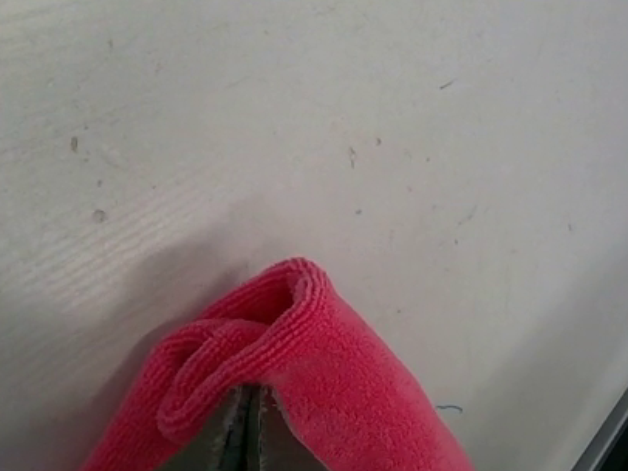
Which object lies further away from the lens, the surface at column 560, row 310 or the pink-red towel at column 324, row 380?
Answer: I'd go with the surface at column 560, row 310.
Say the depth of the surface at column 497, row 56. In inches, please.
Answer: 11.0 in, roughly.
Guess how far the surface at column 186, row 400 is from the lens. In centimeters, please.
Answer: Depth: 14.7 cm.
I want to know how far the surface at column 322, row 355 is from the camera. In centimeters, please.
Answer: The surface at column 322, row 355 sits about 15.5 cm away.
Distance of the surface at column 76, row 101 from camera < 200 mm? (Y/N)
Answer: Y
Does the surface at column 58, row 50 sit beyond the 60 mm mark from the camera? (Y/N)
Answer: Y
